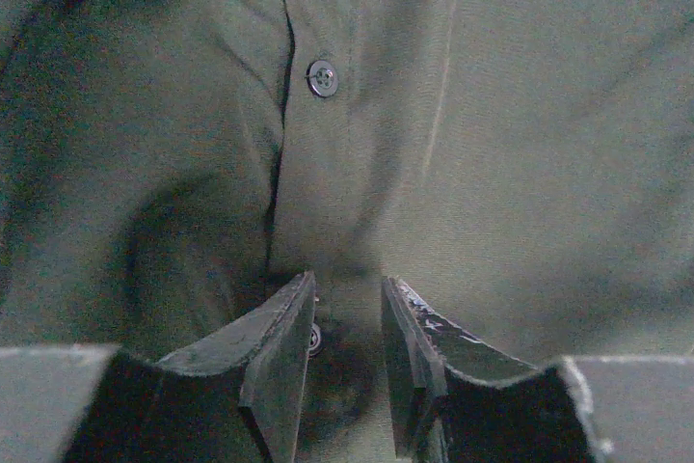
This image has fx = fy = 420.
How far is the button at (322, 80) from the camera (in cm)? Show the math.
True span ≈ 1.2 cm
Edge pixels: (322, 61), (322, 96)
Apparent span = 96 - 61 = 35 px
Distance from the camera = focal length · true span / apparent span = 420 · 1.2 / 35 = 14.4 cm
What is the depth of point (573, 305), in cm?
17.6
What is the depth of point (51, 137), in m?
0.099
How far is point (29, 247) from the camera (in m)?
0.097
